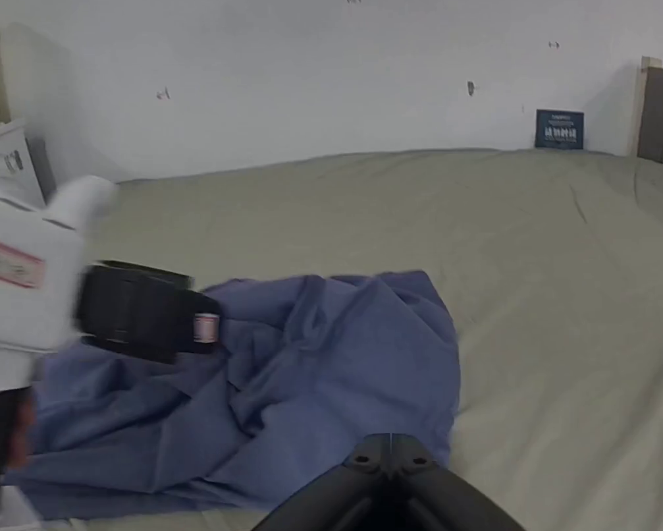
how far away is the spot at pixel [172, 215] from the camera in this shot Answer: About 79.5 centimeters from the camera.
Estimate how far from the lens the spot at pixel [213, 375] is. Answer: I'd say 32.5 centimeters.
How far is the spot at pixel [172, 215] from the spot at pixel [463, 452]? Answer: It's about 75.2 centimeters.
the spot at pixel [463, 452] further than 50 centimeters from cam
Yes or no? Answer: no
